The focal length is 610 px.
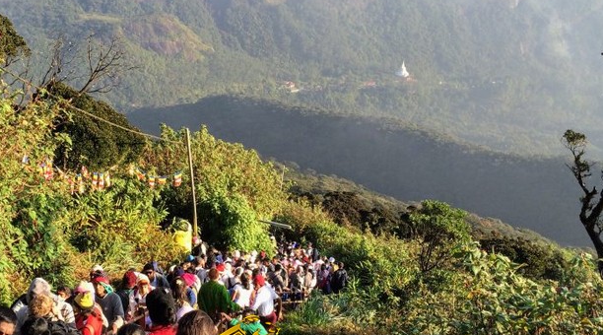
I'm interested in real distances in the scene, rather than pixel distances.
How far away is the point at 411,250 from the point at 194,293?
15.8m

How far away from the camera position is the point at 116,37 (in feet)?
81.3

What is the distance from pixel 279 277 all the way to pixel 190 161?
6528 mm

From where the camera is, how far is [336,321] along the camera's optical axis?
34.7ft

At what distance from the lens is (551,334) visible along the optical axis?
13.5 feet

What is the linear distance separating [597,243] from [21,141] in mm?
11630

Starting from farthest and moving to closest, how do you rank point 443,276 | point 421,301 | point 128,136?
point 128,136, point 443,276, point 421,301

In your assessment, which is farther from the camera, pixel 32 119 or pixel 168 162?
pixel 168 162

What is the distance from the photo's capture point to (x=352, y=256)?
2028 centimetres

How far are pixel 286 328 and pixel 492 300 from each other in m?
5.84

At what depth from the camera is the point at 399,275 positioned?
1796 centimetres

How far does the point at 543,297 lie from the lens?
414 cm

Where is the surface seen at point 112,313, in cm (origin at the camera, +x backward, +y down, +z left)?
(-577, 144, 185)

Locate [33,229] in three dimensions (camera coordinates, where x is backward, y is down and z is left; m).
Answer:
(-8.86, 0.93, 4.07)

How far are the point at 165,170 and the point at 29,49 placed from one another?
269 inches

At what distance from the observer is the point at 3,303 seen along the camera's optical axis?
7.58 metres

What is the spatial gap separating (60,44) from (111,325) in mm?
15355

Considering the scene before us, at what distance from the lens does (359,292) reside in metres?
14.4

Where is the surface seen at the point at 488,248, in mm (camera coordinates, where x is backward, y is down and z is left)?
(-29218, 3828, -8698)

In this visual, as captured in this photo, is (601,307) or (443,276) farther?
(443,276)

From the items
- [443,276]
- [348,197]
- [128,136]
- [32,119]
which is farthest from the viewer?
[348,197]

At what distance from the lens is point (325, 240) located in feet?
76.1

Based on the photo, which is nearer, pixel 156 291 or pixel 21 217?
pixel 156 291
